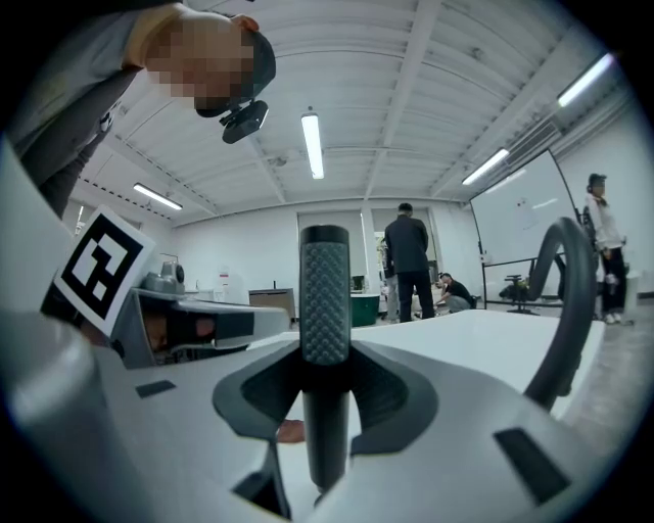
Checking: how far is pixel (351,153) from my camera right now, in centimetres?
222.3 centimetres

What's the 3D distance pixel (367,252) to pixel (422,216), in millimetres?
1774 millimetres

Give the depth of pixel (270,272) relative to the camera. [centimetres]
331.2 centimetres

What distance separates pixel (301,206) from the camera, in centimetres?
345.2 centimetres

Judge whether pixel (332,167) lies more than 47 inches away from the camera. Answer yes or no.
yes

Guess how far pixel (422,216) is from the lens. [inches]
135.9 inches

